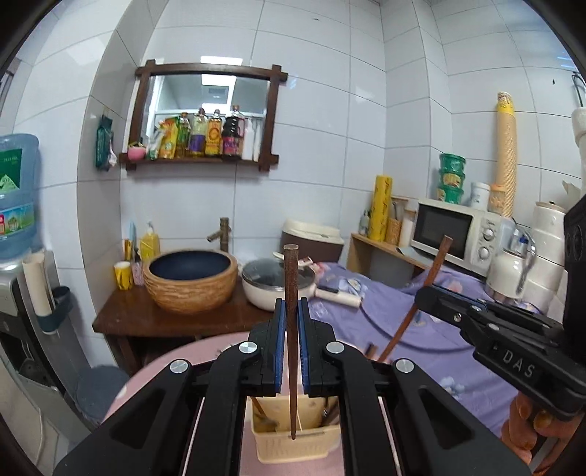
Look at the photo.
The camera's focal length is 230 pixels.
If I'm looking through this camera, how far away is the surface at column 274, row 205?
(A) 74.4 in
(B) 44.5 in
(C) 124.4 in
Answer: B
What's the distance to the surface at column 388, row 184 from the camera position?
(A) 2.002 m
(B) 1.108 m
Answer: B
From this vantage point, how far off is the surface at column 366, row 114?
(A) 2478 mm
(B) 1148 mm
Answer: B
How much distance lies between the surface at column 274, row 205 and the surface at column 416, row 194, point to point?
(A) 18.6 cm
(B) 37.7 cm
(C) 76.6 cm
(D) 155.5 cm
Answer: C
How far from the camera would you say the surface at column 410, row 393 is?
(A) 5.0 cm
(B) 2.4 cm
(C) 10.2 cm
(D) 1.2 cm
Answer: A
